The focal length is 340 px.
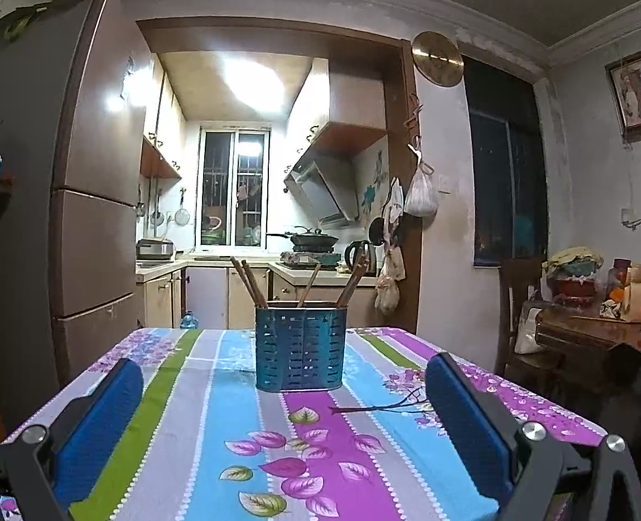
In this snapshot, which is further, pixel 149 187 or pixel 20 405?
pixel 149 187

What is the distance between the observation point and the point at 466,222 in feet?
5.689

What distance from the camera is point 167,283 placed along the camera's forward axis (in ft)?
6.954

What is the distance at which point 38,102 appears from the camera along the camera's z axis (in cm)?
66.4

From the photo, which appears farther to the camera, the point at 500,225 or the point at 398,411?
the point at 500,225

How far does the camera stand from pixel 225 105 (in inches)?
119.95

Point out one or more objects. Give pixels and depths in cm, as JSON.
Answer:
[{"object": "blue holder", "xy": [298, 348], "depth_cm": 53.0}, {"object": "striped tablecloth", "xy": [193, 460], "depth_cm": 30.9}]

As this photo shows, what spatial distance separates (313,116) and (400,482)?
7.395 ft

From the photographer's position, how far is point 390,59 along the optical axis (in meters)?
1.736

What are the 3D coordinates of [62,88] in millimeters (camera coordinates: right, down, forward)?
(-716, -501, 675)

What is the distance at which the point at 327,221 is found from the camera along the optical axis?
2.885 m

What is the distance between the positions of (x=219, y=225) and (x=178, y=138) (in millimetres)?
1074

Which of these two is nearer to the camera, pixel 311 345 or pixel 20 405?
pixel 311 345

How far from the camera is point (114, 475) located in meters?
0.249

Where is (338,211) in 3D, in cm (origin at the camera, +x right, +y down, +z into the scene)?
(14.0, -37.8, 261.6)

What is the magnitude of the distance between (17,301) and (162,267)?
1488 mm

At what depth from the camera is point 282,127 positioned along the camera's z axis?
365.0 cm

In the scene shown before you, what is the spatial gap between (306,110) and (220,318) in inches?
79.50
